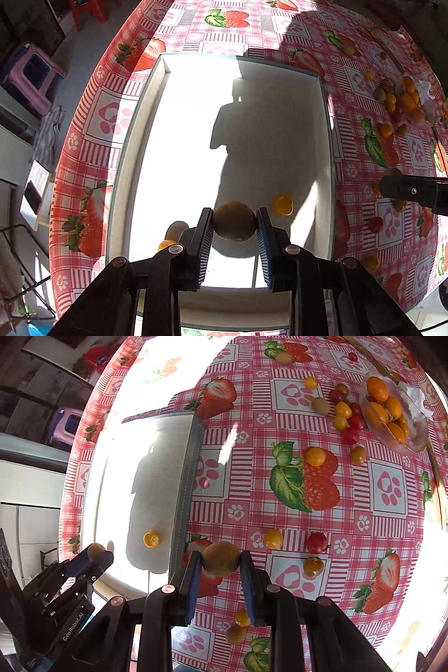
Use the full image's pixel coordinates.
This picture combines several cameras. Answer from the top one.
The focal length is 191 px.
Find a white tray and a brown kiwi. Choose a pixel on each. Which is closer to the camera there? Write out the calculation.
White tray: pixel (325, 145), depth ≈ 19.3 cm
Brown kiwi: pixel (234, 220), depth ≈ 10.8 cm
Depths: 10.8 < 19.3
Closer: brown kiwi
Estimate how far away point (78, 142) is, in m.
0.15
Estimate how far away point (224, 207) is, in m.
0.11
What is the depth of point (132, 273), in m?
0.06
